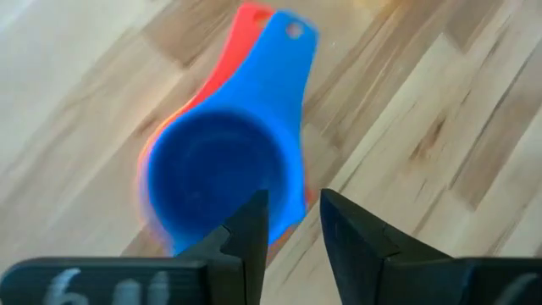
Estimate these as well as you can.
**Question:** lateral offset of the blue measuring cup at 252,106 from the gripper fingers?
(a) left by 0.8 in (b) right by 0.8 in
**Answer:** a

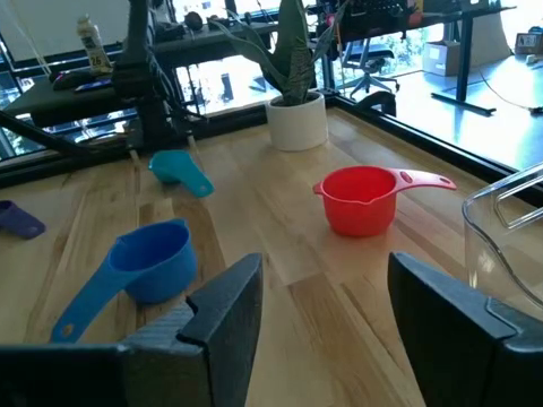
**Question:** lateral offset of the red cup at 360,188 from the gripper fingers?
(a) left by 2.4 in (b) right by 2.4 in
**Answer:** b

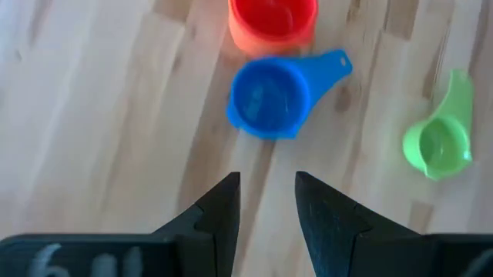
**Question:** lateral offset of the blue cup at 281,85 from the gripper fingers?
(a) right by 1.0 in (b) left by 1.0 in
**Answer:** a

